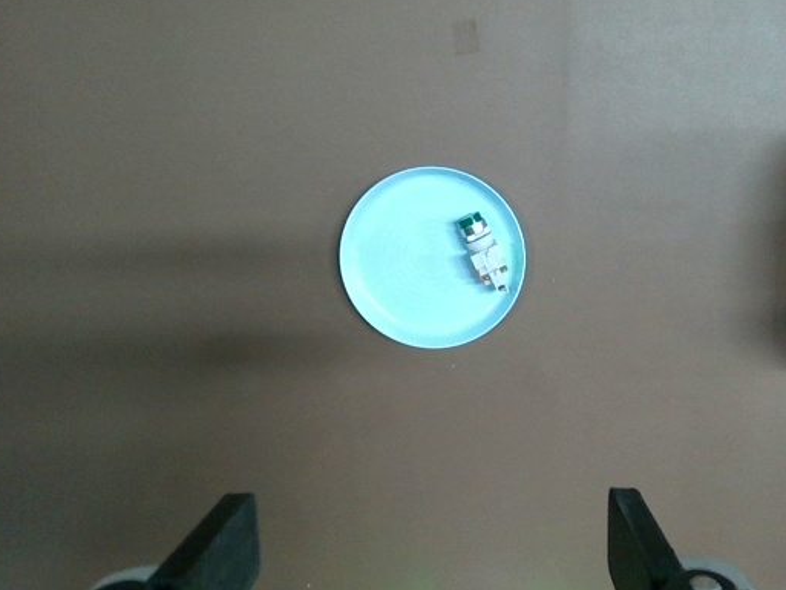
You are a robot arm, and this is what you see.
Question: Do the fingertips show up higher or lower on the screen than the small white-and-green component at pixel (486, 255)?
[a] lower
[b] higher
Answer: a

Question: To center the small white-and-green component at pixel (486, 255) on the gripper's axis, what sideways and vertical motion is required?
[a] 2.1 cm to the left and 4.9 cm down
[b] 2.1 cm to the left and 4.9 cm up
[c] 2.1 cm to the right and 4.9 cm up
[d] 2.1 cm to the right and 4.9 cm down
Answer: c

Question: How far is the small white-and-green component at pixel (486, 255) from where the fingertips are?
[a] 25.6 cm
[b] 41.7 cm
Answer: b

